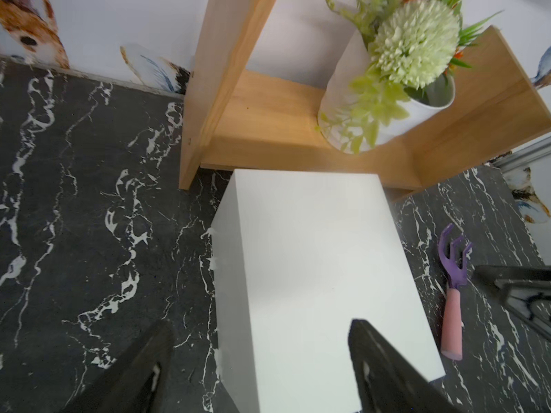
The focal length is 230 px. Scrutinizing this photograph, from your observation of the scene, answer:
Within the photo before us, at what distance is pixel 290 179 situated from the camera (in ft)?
0.668

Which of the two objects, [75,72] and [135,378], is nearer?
[135,378]

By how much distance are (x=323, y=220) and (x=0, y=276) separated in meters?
0.318

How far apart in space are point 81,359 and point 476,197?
775 millimetres

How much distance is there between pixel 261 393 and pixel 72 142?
13.29 inches

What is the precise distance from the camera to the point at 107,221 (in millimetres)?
264

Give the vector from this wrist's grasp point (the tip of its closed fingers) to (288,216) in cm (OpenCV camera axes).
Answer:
(1.5, -4.1, 9.5)

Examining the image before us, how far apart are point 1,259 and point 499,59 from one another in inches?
23.90

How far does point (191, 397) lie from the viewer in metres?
0.241

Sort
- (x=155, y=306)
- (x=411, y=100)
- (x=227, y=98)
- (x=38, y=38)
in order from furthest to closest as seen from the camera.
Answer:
1. (x=38, y=38)
2. (x=155, y=306)
3. (x=411, y=100)
4. (x=227, y=98)

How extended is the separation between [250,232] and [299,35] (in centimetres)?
28.4

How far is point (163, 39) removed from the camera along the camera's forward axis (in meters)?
0.303

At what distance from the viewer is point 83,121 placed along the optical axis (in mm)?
291

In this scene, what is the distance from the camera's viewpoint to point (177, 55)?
1.066 ft

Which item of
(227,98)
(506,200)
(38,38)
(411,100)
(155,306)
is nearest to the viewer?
(227,98)

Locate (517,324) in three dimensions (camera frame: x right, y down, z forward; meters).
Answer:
(0.460, 0.211, 0.472)

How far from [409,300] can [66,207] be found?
36.6 centimetres

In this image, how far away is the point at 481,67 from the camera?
12.65 inches

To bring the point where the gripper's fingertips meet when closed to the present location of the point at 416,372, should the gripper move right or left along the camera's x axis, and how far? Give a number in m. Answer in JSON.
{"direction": "right", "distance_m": 0.048}

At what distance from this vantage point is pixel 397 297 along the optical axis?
0.203 metres

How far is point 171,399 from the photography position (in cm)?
23.4

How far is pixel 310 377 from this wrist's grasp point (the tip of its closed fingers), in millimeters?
86

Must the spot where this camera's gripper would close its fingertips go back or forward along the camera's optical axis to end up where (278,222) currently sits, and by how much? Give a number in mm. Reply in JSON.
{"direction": "forward", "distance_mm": 89}

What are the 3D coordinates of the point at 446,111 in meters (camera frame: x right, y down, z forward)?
(0.254, -0.133, 0.357)

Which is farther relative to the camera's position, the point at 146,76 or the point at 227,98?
the point at 146,76

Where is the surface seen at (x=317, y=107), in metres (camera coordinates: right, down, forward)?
(0.063, -0.142, 0.355)

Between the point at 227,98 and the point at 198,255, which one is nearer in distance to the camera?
the point at 227,98
